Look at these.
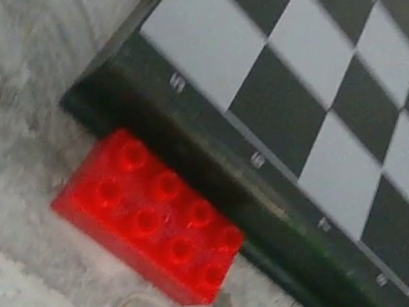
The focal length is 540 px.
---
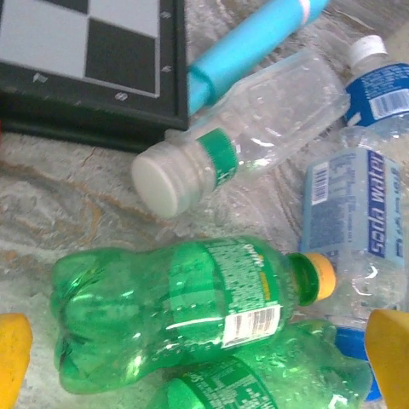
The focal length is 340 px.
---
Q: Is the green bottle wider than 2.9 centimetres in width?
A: Yes
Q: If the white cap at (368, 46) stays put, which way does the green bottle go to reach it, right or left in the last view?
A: Right
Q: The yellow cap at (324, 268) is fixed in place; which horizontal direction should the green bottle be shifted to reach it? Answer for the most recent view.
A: Right
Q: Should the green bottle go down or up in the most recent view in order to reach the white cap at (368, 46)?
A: Up
